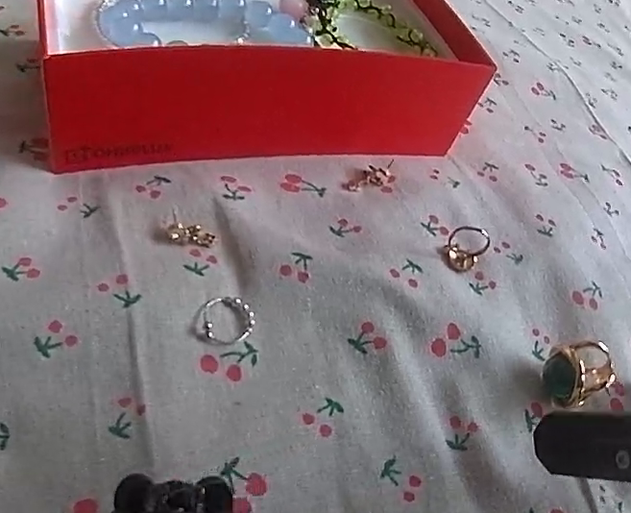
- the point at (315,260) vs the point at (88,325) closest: the point at (88,325)
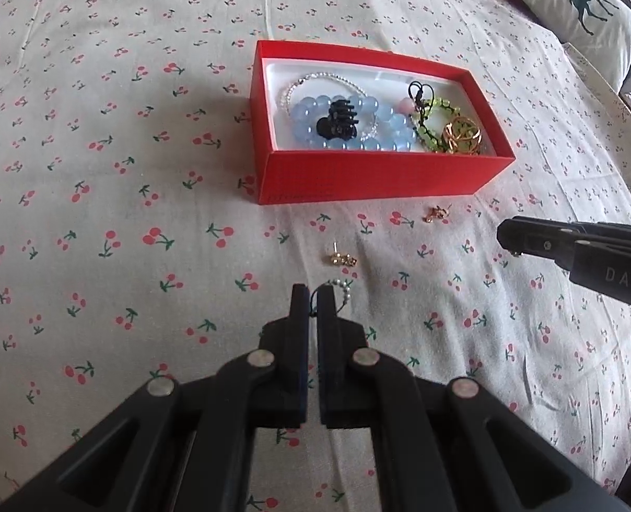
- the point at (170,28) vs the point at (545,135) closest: the point at (170,28)
